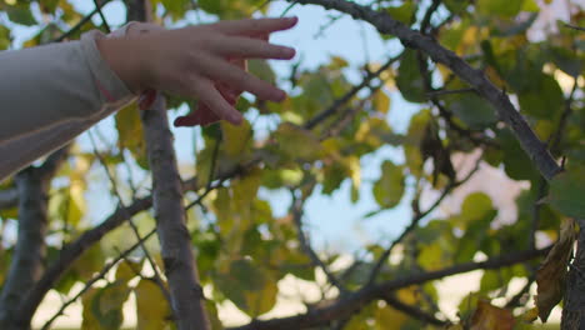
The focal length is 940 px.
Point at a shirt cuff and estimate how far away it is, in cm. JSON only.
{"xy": [104, 69], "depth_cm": 87.4}
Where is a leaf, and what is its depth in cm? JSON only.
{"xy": [555, 271], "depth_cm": 87.4}
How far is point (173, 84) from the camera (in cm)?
89.8
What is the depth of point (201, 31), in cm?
90.5
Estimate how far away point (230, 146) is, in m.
1.286
